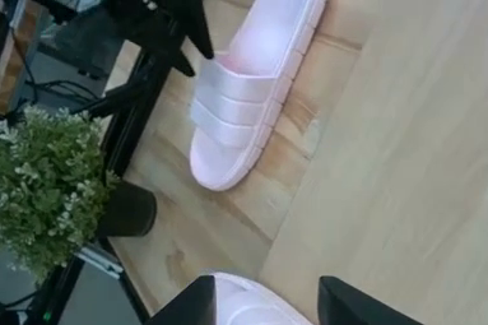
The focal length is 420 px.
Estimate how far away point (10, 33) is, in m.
1.324
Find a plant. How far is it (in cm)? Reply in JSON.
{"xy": [33, 199], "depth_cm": 40.8}
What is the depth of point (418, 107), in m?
0.263
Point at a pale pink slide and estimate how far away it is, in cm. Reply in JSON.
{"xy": [246, 78], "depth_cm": 37.4}
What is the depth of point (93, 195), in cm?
42.6
